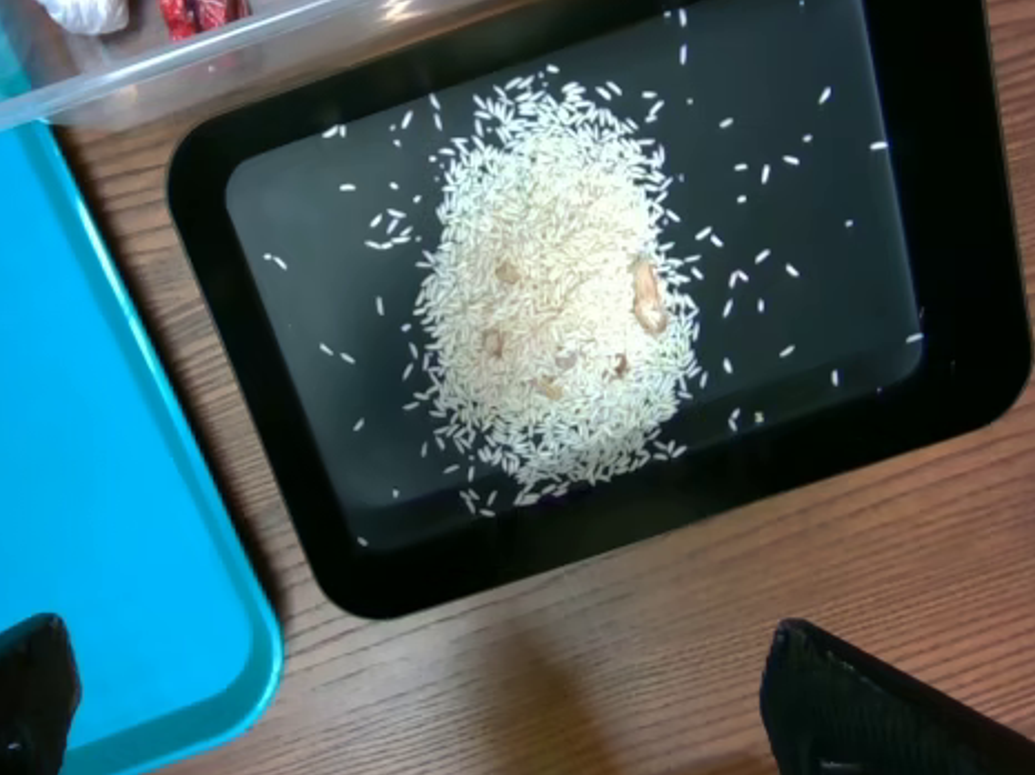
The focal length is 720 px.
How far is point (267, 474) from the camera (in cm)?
29.4
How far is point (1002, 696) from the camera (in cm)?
33.0
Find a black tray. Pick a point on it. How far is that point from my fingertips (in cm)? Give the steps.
Where the fingertips would meet: at (414, 656), depth ~ 9.5 cm
Black tray: at (889, 220), depth ~ 28.0 cm
Ahead = object depth - fingertip depth = 28.0 - 9.5 = 18.5 cm
Right of the fingertips ~ 18.6 cm
Down from the fingertips ~ -10.2 cm
Distance = sqrt(ahead**2 + right**2 + down**2) = sqrt(18.5**2 + 18.6**2 + (-10.2)**2) = 28.1 cm
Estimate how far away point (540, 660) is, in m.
0.32
